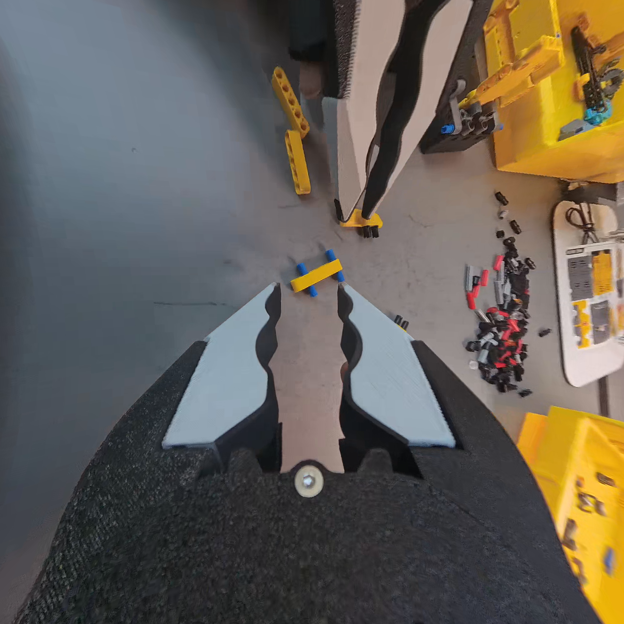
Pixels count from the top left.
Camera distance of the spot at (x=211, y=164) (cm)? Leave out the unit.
15.4
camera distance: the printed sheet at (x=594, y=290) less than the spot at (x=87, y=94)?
no
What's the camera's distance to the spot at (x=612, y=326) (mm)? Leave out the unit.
342
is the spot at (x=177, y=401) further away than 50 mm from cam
yes
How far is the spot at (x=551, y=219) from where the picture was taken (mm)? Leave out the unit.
309
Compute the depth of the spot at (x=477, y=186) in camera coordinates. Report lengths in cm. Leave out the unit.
25.4
